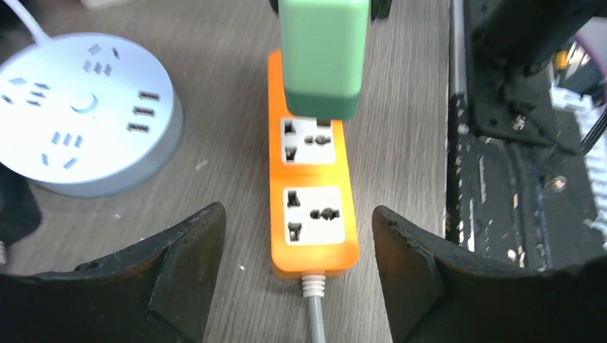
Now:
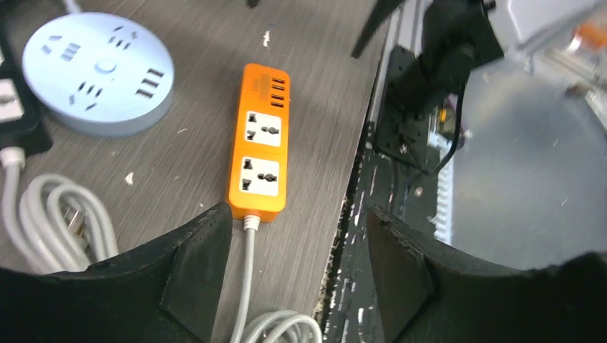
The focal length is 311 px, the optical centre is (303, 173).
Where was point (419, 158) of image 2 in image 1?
[548, 130]
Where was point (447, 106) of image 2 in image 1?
[570, 44]
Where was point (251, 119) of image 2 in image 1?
[288, 130]
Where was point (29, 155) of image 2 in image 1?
[13, 243]
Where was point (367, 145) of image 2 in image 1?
[461, 129]
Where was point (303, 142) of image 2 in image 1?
[368, 144]
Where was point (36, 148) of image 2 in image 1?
[20, 231]
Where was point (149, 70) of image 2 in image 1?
[140, 94]
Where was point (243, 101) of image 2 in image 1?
[273, 107]
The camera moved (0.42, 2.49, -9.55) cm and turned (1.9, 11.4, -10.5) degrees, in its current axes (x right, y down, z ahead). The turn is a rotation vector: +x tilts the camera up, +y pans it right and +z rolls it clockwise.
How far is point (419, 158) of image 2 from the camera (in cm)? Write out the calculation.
Same point in image 1: (548, 130)
Lens distortion: small
With the camera's turn undone = (548, 130) rotated by (-1.9, -11.4, 10.5) degrees = (462, 180)
Parallax in x = 462 − 419 = 43 px
Pixels from centre = 462 − 303 = 159 px
Depth = (focal length × move right − pixels from centre × move ahead) / parallax = (311 × 0.42 − 159 × (-9.55)) / 43 = (130.62 − (-1518.45)) / 43 = 1649.07 / 43 = 38.4 cm
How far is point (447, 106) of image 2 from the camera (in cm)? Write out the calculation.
Same point in image 1: (570, 44)
Lens distortion: small
With the camera's turn undone = (570, 44) rotated by (-1.9, -11.4, 10.5) degrees = (490, 110)
Parallax in x = 490 − 447 = 43 px
Pixels from centre = 490 − 303 = 187 px
Depth = (focal length × move right − pixels from centre × move ahead) / parallax = (311 × 0.42 − 187 × (-9.55)) / 43 = (130.62 − (-1785.85)) / 43 = 1916.47 / 43 = 44.6 cm
